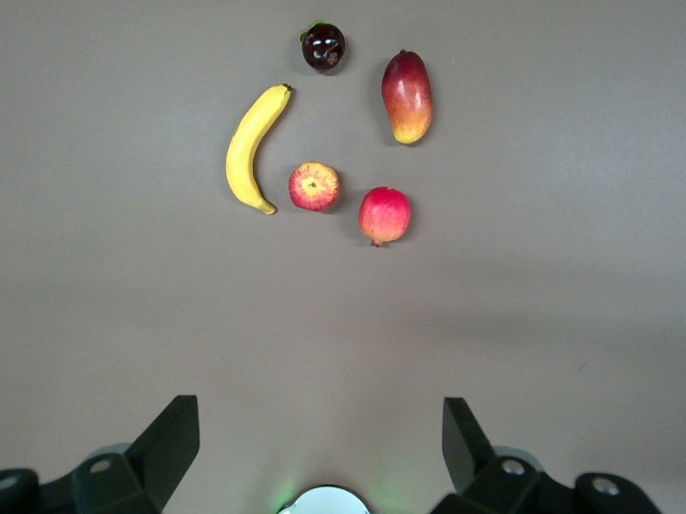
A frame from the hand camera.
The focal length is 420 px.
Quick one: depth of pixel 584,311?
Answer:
approx. 646 millimetres
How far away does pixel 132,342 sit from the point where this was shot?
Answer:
approx. 714 millimetres
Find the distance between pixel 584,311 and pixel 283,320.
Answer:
approx. 480 millimetres
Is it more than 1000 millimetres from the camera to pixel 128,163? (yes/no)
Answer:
no
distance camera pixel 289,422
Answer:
approx. 717 millimetres
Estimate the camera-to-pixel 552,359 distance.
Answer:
approx. 663 millimetres
